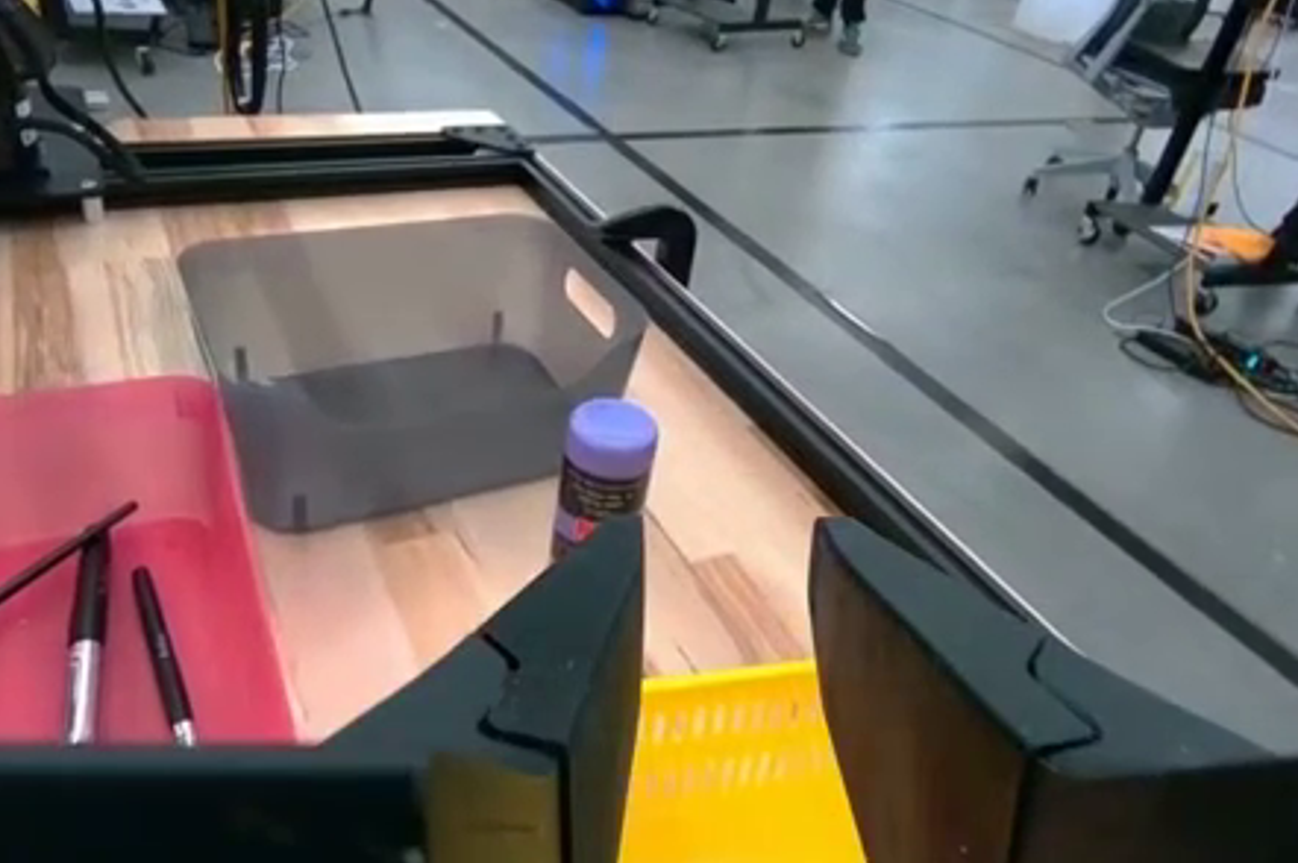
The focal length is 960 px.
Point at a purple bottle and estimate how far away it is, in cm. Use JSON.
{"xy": [612, 447], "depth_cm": 34.3}
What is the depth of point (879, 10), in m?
5.99
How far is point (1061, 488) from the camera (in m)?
2.10
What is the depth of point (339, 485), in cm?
41.1
